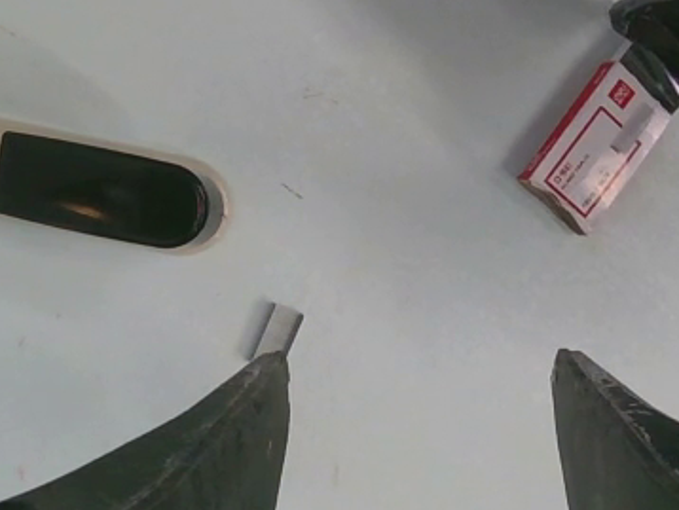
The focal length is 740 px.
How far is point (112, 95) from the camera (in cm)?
27.0
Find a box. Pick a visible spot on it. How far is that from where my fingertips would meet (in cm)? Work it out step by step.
Where the fingertips would meet: pixel (421, 376), depth ≈ 14.9 cm
Box: pixel (617, 122), depth ≈ 32.1 cm
Ahead = object depth - fingertip depth = 32.1 - 14.9 = 17.2 cm
Right of the fingertips ≈ 8.3 cm
Down from the fingertips ≈ -9.0 cm
Total distance = √(ahead² + right² + down²) = √(17.2² + 8.3² + (-9.0)²) = 21.1 cm
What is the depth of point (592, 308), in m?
0.34
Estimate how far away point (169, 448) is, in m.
0.10
